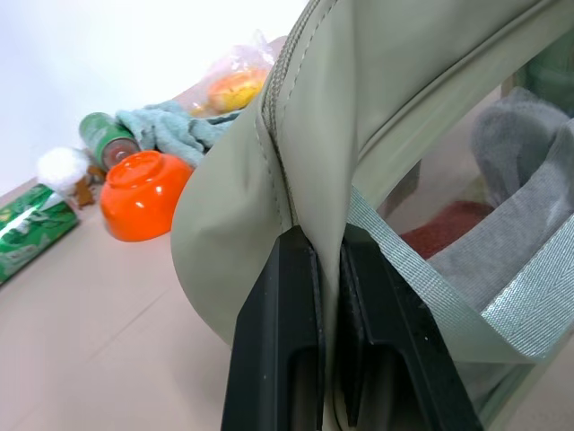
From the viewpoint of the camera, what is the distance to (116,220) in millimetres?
336

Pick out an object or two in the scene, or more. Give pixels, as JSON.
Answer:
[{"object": "sage webbing strap", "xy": [466, 306]}]

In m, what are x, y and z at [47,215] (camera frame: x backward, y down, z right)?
(-0.354, 0.001, -0.242)

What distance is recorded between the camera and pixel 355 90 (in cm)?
8.4

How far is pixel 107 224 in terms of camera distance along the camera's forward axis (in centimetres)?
37.6

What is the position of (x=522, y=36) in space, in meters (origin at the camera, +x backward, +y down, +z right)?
(-0.111, -0.057, 0.074)

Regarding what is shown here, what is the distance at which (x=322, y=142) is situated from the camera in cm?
7.9

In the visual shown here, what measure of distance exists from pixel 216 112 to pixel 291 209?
1.488 ft

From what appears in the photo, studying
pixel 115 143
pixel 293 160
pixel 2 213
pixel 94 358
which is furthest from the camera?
pixel 115 143

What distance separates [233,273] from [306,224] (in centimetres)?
4.2

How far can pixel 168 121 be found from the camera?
17.45 inches

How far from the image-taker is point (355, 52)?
3.44 inches

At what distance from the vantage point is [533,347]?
0.10 meters

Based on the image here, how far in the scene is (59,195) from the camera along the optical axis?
0.36 meters

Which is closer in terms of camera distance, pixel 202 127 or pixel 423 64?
pixel 423 64

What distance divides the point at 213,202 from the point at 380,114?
5.5cm

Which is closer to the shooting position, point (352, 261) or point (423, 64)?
point (352, 261)

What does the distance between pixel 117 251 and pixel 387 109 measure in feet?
1.01
